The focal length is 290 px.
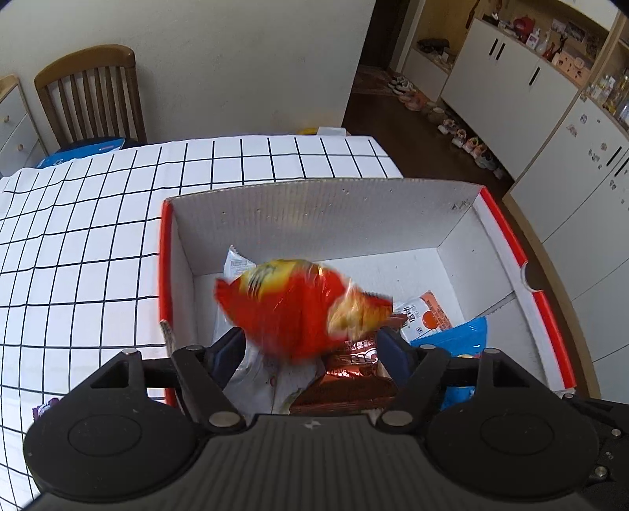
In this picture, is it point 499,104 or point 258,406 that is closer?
point 258,406

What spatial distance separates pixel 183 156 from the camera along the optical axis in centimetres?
33.8

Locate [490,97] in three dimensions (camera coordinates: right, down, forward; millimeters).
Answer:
(1190, -1095, 1457)

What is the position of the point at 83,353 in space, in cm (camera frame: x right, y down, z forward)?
(-20.9, 8.4, 20.0)

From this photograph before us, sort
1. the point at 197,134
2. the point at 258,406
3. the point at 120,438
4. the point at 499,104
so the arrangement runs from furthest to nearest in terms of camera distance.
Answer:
the point at 499,104 > the point at 197,134 > the point at 258,406 > the point at 120,438

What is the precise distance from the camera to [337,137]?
403mm

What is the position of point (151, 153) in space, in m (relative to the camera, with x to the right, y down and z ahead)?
(-0.215, -0.146, 0.335)

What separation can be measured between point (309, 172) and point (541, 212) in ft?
5.46

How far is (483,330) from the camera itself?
0.635 feet

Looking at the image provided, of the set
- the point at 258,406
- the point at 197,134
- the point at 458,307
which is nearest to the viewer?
the point at 258,406

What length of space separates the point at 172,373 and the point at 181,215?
0.13m

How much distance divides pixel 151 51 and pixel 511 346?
110.9cm

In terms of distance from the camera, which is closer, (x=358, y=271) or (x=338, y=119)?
(x=358, y=271)

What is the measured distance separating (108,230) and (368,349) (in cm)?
28.9

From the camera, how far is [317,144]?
38.7 centimetres

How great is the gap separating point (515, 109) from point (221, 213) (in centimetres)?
193.7

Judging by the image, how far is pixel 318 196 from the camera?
210 mm

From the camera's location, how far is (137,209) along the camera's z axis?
0.29 m

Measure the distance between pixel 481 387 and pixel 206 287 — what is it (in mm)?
236

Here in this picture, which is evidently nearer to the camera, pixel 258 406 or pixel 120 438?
pixel 120 438

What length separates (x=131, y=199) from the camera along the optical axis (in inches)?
11.54

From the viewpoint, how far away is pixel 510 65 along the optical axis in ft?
3.93

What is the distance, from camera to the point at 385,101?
2.03 m
